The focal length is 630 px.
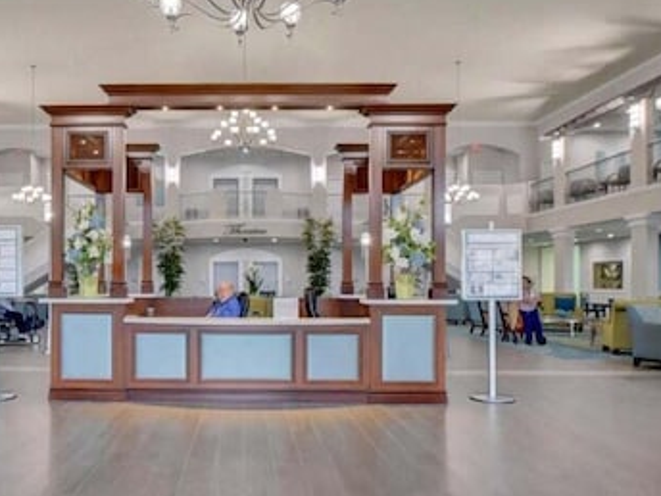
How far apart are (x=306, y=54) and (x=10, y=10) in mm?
4912

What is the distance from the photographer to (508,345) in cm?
1134

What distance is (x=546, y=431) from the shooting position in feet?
15.9

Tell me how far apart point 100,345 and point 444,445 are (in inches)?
123

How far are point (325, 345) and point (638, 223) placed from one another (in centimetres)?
1015

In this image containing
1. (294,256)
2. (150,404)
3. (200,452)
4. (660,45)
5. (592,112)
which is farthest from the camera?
(294,256)

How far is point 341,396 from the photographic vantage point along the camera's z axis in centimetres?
568

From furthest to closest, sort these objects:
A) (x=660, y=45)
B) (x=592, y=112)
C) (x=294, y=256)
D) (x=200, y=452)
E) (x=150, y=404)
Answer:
(x=294, y=256) → (x=592, y=112) → (x=660, y=45) → (x=150, y=404) → (x=200, y=452)

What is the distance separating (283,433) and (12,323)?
742 cm

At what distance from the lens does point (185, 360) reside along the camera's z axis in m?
5.54

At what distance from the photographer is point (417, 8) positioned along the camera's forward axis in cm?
939

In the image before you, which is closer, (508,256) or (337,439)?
(337,439)

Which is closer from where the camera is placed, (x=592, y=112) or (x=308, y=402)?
(x=308, y=402)

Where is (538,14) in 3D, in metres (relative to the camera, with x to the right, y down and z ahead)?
(3.00, -3.43, 9.89)

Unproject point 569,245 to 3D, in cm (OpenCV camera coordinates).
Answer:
(572, -5, 1639)

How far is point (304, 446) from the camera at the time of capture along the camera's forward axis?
13.5 ft

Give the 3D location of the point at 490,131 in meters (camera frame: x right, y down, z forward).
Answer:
(4.04, -2.99, 17.10)

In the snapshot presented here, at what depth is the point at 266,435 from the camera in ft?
14.4

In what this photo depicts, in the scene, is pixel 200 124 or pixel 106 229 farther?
pixel 200 124

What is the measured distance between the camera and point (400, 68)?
475 inches

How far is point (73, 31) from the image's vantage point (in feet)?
31.2

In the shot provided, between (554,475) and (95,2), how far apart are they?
812cm

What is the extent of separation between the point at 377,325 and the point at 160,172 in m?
12.3
